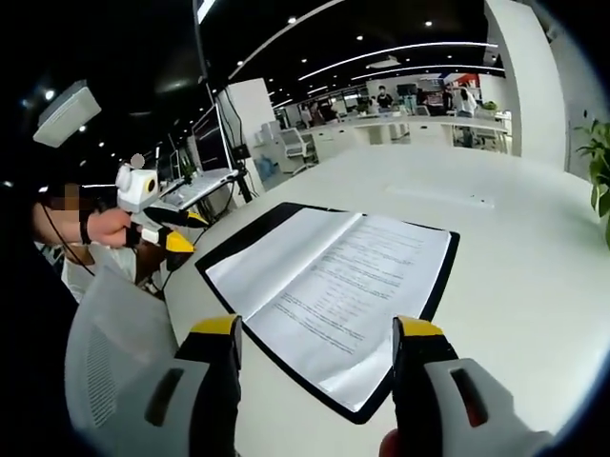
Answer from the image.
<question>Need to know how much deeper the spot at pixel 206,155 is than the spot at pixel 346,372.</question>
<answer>around 52.2 centimetres</answer>
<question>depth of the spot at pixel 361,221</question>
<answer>around 37.6 centimetres</answer>
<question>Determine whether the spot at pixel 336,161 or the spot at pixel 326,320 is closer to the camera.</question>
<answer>the spot at pixel 326,320</answer>
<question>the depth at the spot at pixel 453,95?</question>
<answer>around 269.3 centimetres</answer>
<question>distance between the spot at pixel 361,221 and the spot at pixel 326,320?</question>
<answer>around 21.3 centimetres</answer>
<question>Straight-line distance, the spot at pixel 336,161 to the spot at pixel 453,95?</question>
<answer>around 421.0 centimetres</answer>
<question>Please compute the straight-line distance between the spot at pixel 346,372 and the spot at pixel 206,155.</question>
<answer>around 82.4 centimetres</answer>
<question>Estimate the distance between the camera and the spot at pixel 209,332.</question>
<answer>around 8.0 centimetres</answer>
